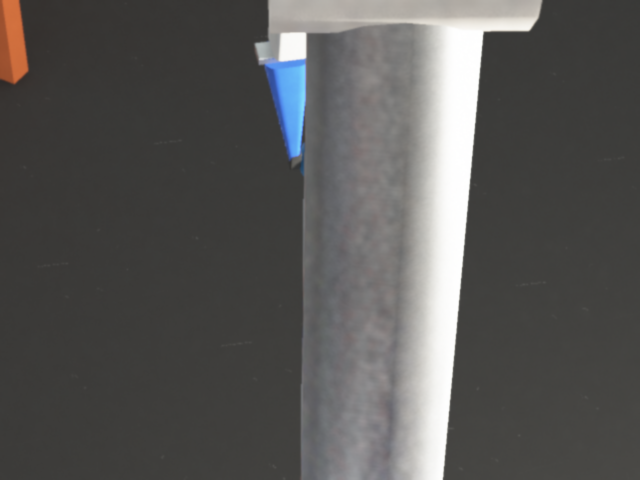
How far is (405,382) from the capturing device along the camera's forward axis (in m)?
0.77

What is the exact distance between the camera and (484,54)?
8.918 ft

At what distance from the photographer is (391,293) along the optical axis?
72.8cm

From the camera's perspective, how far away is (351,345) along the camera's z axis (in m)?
0.75

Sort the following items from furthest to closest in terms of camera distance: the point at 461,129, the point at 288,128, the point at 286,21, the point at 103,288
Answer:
the point at 103,288, the point at 288,128, the point at 461,129, the point at 286,21

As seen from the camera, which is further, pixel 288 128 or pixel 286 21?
pixel 288 128

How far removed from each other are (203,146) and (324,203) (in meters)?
1.85

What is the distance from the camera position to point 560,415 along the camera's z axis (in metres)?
2.19

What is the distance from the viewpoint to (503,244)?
240.8cm

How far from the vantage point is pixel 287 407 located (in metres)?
2.19

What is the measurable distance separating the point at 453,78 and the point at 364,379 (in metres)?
0.16

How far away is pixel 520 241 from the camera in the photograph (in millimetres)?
2413

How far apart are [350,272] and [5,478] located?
1459 mm

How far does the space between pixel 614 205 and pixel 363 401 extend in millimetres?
1753

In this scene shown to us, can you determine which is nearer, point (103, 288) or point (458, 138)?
point (458, 138)

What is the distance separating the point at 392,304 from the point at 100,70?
2.00m

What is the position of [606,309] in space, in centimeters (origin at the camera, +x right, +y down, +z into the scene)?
(39.7, 9.6, 232.1)

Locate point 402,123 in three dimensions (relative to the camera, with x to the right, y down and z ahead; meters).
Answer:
(0.033, -0.047, 0.670)

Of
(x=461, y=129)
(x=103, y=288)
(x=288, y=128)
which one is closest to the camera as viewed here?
(x=461, y=129)

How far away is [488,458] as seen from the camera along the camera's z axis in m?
2.13

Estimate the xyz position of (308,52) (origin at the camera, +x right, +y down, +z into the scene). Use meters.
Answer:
(-0.005, -0.076, 0.678)

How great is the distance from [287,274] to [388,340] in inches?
63.55
